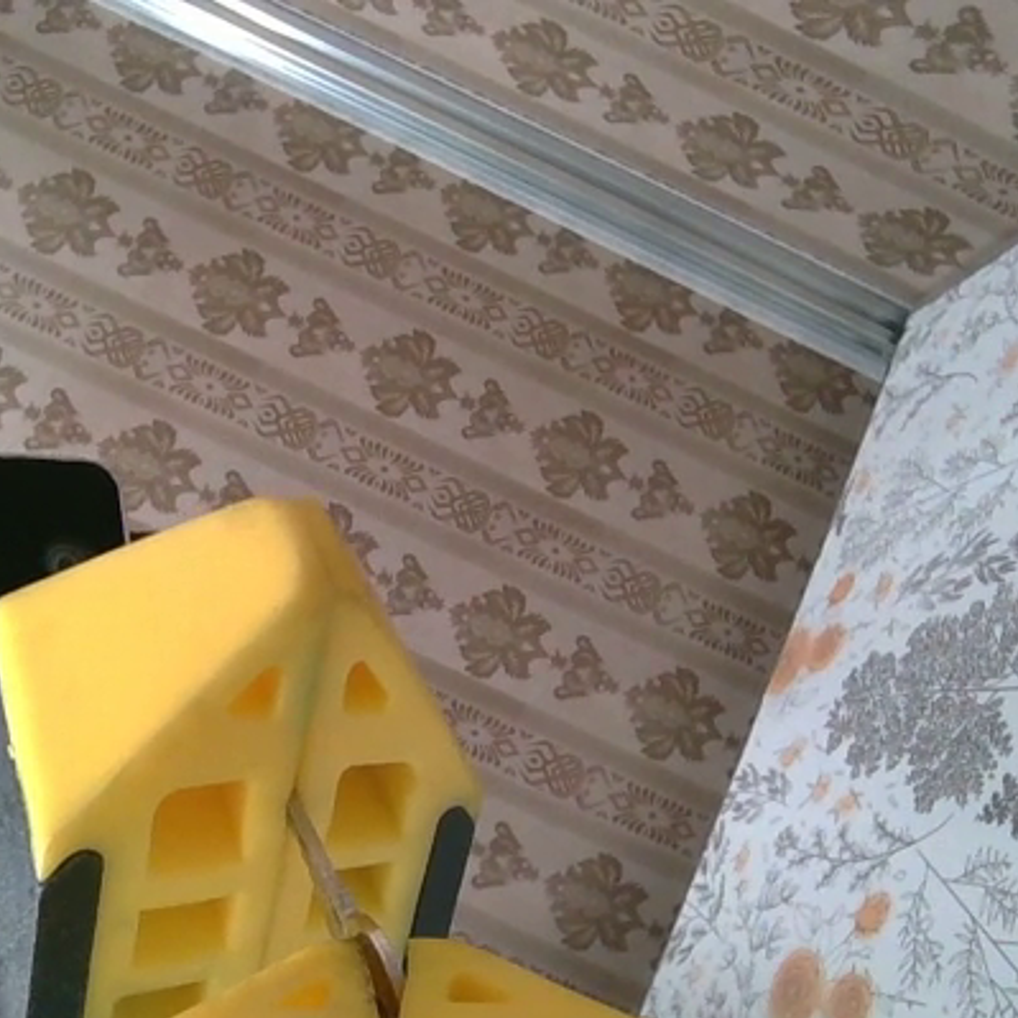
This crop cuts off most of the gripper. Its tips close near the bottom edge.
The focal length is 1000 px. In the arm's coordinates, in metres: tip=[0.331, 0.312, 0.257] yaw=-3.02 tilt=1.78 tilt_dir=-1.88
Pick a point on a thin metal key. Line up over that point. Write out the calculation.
Thin metal key: at (378, 958)
Going straight down, the gripper lands at: (385, 991)
Error right in the picture ≈ 0.004 m
Error up in the picture ≈ -0.007 m (as if seen from straight overhead; perspective puts the point's pixel above the landing spot)
Picture right, in the arm's axes = (cos(yaw), sin(yaw)) = (cos(-3.02), sin(-3.02)) = (-0.993, -0.121)
Picture up, in the arm's axes = (-sin(yaw), cos(yaw)) = (0.121, -0.993)
Move = error right · picture right + error up · picture up = 0.004 · (-0.993, -0.121) + (-0.007) · (0.121, -0.993) = (-0.005, 0.006) m
Goal = tip + move = (0.331, 0.312) + (-0.005, 0.006) = (0.326, 0.318) m
Distance to move = √((-0.005)² + 0.006²) = 0.008 m
Lined up before the move (within 0.02 m)? 0.008 < 0.02, so yes
